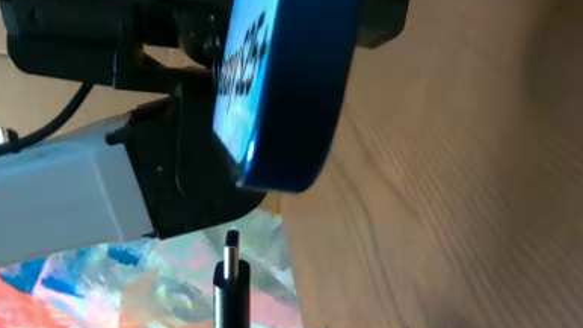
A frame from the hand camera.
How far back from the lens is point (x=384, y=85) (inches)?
19.3 inches

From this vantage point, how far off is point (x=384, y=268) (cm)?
42.1 centimeters

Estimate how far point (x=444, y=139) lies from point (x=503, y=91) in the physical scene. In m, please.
0.062 meters

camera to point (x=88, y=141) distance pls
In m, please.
0.211 meters

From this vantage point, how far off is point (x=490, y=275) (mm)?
289 millimeters

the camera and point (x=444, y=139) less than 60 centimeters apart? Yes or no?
yes

